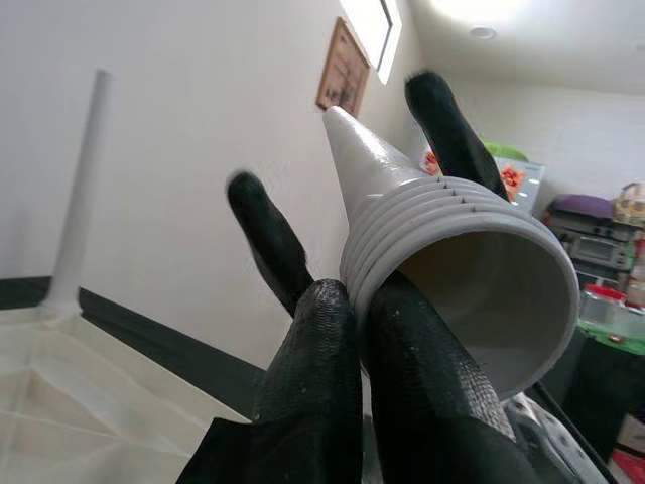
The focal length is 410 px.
> Give the depth of point 535,246 relative to the camera. Give it in inches.
3.4
> Let me check the distance from point 374,287 to point 402,206. Give it in inches.
0.8
> I'd like the distance from the camera to point 555,292. Give it in inches.
3.4
> Quick sanity check: point 431,319 more than 1in out from the camera? (Y/N)
Y
> Is point 259,231 or is point 374,287 the farther one from the camera?
point 259,231
> Estimate the camera's range to point 402,206. Give it in inches.
3.5
> How far is point 242,208 from where the picture was taken? Give it in inches.
6.5
> I need the actual distance from point 242,208 to point 259,231, not the on-screen one. Give it in inches.
0.5
